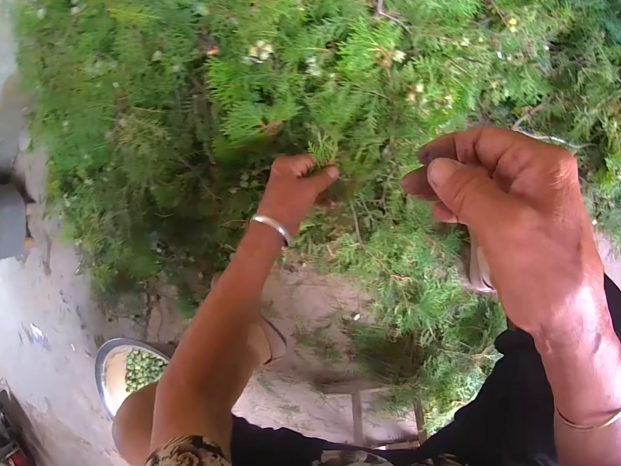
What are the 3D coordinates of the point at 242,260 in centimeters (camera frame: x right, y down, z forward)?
(-7.1, 2.8, 32.4)

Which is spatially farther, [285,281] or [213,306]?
[285,281]

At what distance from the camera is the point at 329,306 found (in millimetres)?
661

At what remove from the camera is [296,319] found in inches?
26.94

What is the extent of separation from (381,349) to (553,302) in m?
0.581

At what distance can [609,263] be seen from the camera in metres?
0.489

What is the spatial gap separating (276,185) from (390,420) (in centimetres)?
61.9

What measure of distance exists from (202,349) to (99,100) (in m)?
0.441

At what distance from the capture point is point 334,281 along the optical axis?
65.1 cm

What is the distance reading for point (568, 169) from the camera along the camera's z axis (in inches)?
4.05

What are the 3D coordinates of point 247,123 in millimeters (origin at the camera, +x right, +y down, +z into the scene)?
(-90, -149, 411)

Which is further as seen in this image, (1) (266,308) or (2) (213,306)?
(1) (266,308)

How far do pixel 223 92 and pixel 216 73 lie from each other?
31 mm

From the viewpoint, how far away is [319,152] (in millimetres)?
371

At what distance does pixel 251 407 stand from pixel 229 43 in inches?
31.00

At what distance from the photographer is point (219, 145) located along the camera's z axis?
1.517ft

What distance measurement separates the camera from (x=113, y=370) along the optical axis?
2.304 feet

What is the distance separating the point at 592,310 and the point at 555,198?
53mm

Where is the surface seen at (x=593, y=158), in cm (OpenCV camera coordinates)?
(58.4, -16.1, 44.5)

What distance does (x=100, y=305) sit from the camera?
2.702 ft
